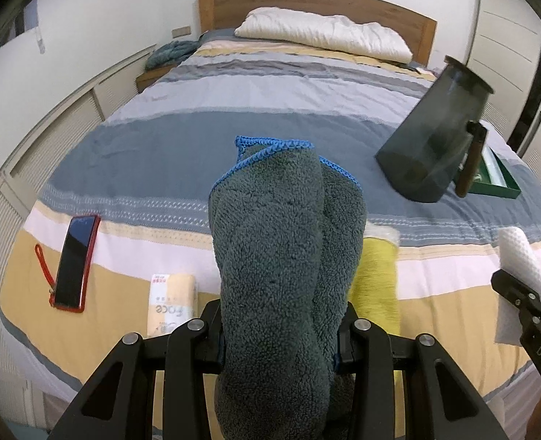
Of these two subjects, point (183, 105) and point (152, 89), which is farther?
point (152, 89)

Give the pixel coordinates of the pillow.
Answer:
(327, 34)

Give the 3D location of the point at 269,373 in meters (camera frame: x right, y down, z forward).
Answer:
(-0.001, 0.048, 0.059)

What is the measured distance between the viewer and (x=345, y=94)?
0.520 metres

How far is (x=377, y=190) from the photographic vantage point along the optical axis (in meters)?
0.300

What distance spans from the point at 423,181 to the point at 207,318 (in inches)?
12.44

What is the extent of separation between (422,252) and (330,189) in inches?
9.19

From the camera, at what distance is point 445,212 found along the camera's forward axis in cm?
27.7

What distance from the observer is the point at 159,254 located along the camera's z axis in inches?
9.45

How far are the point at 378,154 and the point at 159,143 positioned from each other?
0.399 m

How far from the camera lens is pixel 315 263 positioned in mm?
75

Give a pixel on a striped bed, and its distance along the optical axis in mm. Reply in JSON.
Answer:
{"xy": [174, 151], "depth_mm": 357}

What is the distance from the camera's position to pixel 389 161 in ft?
1.022

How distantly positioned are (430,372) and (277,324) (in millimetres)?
54

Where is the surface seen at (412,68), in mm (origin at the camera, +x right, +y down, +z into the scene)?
(837, -917, 907)

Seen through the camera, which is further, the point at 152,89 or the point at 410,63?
the point at 410,63

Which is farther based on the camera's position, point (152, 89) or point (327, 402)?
point (152, 89)

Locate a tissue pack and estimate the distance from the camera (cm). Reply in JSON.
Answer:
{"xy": [172, 300], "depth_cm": 19.4}

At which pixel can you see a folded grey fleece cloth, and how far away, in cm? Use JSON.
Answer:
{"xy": [276, 264], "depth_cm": 7.2}

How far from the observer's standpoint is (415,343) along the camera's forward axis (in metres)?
0.061

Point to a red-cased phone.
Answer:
(75, 262)

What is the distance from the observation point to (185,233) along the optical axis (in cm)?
25.8
